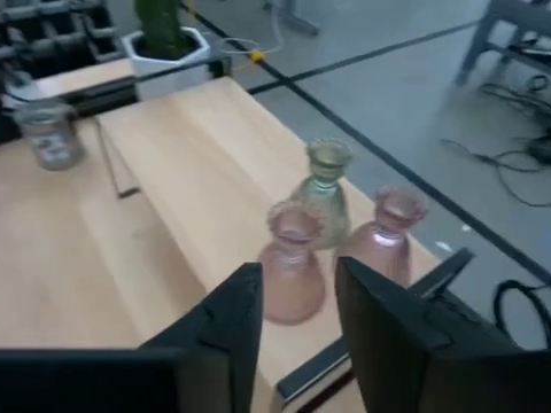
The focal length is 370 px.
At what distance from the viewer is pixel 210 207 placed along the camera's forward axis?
37.9 centimetres

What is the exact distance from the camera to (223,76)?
0.565m

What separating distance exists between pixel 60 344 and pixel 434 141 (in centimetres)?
208.9

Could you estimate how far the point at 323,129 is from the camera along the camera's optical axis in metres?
2.103

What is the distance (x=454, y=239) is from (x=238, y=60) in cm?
181.1

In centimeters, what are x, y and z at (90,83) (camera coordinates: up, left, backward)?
(25.2, 38.0, -75.2)

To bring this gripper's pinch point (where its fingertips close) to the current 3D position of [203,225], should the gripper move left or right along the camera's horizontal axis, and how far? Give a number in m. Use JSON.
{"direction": "left", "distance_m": 0.077}

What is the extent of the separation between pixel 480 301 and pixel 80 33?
232.5 centimetres

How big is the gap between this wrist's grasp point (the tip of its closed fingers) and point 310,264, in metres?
0.184

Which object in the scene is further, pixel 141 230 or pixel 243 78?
pixel 243 78

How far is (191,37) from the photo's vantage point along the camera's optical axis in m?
0.664

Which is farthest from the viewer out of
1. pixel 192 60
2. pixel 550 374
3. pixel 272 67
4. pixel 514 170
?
pixel 272 67

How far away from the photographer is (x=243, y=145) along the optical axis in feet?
1.468

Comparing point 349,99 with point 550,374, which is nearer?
point 550,374

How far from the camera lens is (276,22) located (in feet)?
9.694

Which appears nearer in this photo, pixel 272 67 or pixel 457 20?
pixel 272 67

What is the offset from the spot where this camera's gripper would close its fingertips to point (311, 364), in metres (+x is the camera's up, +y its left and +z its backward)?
(-0.086, -0.017, -0.140)

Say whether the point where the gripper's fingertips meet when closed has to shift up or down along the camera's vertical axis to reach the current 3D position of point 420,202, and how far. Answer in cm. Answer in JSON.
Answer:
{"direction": "up", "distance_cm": 2.2}

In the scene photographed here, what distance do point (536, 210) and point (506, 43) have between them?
49.11 inches

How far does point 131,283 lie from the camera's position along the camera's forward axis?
0.475 metres

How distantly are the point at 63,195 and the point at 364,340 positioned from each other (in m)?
0.599

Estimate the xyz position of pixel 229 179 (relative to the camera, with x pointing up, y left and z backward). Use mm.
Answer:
(29, 51, -408)

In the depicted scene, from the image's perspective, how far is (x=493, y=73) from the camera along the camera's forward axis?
2629 mm

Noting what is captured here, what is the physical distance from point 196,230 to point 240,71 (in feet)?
7.603

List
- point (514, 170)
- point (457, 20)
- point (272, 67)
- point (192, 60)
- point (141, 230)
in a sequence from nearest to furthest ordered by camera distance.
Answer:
point (141, 230), point (192, 60), point (514, 170), point (272, 67), point (457, 20)

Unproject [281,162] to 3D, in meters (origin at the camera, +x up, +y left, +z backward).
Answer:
(0.050, -0.007, -0.431)

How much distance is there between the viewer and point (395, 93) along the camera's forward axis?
7.882 ft
